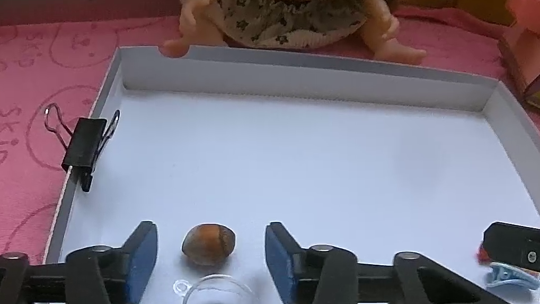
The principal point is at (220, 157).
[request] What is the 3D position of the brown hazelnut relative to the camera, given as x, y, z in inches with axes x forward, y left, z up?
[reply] (6.7, 0.1, -1.9)
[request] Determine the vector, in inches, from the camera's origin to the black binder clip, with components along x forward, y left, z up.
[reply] (7.3, 2.5, -0.1)
